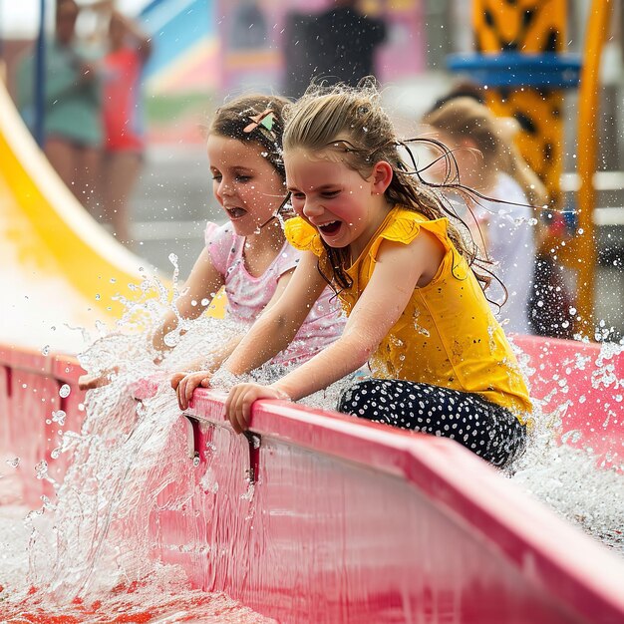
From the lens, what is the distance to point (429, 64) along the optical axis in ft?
70.0

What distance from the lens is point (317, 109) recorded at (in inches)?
182

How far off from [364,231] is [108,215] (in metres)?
14.5

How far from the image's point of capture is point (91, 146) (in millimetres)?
19062

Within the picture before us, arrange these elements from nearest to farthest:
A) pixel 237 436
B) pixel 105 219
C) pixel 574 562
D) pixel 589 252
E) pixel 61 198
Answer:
pixel 574 562 → pixel 237 436 → pixel 589 252 → pixel 61 198 → pixel 105 219

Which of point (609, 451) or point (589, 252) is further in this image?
point (589, 252)

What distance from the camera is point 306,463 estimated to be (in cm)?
359

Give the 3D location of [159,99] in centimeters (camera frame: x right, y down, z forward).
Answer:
(-155, -218, 2333)

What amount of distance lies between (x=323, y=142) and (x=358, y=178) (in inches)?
5.6

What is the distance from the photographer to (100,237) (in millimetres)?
14914

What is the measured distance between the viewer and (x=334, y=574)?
3.40 m

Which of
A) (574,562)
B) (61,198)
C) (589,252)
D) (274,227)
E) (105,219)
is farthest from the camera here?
(105,219)

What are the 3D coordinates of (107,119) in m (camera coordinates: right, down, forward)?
(-1.78, -1.68, 19.81)

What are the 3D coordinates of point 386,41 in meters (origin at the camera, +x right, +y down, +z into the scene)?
(0.60, -2.19, 18.48)

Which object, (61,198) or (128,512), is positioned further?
(61,198)

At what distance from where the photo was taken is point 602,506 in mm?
5266

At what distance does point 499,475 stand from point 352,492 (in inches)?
29.1

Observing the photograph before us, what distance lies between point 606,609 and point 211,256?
496 cm

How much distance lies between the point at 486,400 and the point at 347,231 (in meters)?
0.46

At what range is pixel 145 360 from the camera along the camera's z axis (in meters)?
6.03

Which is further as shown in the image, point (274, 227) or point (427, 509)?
point (274, 227)

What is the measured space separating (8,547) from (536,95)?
5.20 m

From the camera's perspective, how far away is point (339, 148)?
457 centimetres
